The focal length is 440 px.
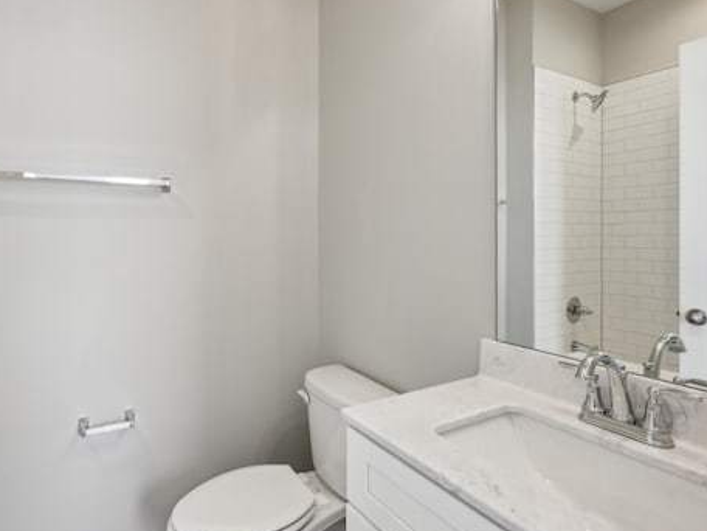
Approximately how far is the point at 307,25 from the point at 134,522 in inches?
77.9

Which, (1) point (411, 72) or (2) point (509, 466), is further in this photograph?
(1) point (411, 72)

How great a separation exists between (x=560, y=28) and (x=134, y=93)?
127 cm

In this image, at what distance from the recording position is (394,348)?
152cm

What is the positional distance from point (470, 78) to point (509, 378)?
790 mm

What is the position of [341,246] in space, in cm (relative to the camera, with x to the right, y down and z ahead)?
(-5, -8, 174)

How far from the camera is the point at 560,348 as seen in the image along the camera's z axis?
43.6 inches

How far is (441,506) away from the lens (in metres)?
0.76

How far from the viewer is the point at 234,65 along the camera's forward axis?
5.28ft

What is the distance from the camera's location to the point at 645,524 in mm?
831

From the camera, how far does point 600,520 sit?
86 centimetres

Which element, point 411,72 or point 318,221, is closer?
point 411,72

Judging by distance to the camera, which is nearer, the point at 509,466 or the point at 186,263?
the point at 509,466

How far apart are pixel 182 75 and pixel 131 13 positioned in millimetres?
249

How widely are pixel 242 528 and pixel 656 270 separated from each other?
3.76 ft

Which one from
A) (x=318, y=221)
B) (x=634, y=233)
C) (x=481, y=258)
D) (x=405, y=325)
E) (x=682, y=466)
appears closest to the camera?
(x=682, y=466)

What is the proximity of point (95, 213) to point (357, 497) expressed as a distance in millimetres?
1144

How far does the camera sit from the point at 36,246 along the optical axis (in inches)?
50.0

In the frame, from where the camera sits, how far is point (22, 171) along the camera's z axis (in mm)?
1219

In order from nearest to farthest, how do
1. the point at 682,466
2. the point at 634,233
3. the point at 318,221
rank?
the point at 682,466
the point at 634,233
the point at 318,221

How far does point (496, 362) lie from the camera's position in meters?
1.20

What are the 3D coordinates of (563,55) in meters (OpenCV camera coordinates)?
(0.49, -0.50, 1.09)

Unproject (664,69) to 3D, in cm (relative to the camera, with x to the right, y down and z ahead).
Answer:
(61, -39, 93)
